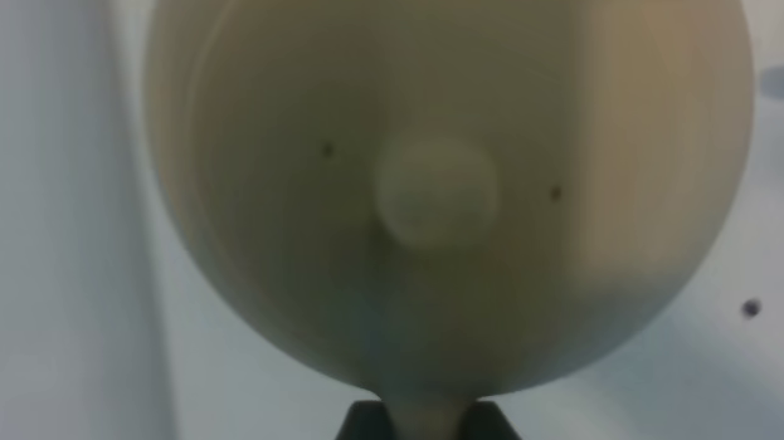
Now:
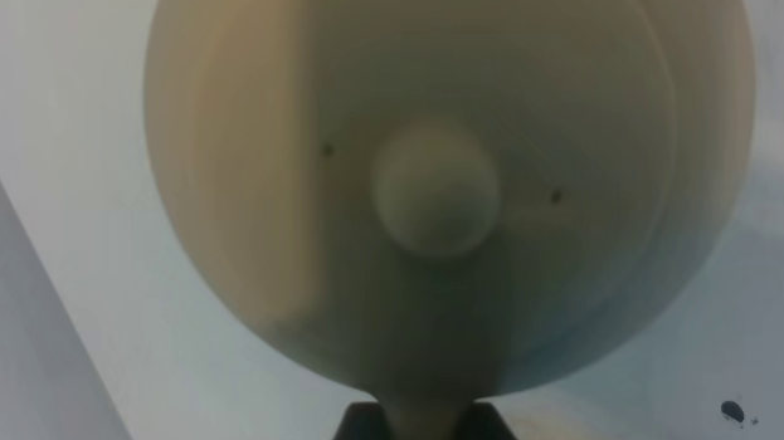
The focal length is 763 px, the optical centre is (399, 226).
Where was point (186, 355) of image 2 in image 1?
[230, 323]
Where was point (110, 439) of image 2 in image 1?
[106, 374]
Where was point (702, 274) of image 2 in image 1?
[745, 392]
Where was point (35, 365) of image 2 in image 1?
[68, 293]
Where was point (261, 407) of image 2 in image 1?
[291, 385]
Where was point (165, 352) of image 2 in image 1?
[206, 315]
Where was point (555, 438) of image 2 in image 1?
out of view
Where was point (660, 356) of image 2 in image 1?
[688, 436]
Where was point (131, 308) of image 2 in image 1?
[186, 269]
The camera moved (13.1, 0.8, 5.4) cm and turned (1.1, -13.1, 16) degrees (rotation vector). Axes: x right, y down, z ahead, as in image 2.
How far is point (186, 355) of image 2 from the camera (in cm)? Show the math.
Match in image 1: (230, 323)
Lens distortion: small
Without the rotation = (230, 323) rotated by (-1.1, 13.1, -16) degrees = (439, 354)
Parallax in x = 439 − 186 = 253 px
Pixels from centre = 439 − 399 = 40 px
Depth = (focal length × move right − pixels from centre × move ahead) ÷ parallax = (763 × 13.1 − 40 × 5.4) ÷ 253 = (9995.3 − 216) ÷ 253 = 9779.3 ÷ 253 = 38.7 cm
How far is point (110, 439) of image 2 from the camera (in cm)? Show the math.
Match in image 1: (106, 374)
Lens distortion: small
Without the rotation = (106, 374) rotated by (-1.1, 13.1, -16) degrees = (341, 429)
Parallax in x = 341 − 110 = 231 px
Pixels from centre = 341 − 399 = -58 px
Depth = (focal length × move right − pixels from centre × move ahead) ÷ parallax = (763 × 13.1 − (-58) × 5.4) ÷ 231 = (9995.3 − (-313.2)) ÷ 231 = 10308.5 ÷ 231 = 44.6 cm
